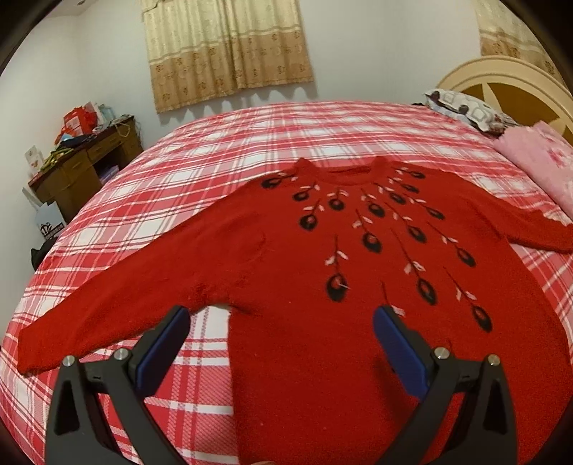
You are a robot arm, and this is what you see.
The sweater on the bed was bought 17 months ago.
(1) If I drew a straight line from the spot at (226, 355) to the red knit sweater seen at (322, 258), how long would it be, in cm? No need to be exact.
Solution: 13 cm.
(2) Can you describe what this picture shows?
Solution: A long-sleeved red-brown sweater with dark oval shapes lies spread out on a bed with a red and white patterned cover, with black gripper fingers in the foreground.
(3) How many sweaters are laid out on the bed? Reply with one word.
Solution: One
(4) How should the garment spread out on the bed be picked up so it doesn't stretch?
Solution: Gently, supporting it with both grippers
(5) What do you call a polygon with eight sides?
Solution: An octagon
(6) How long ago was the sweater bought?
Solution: 17 months ago
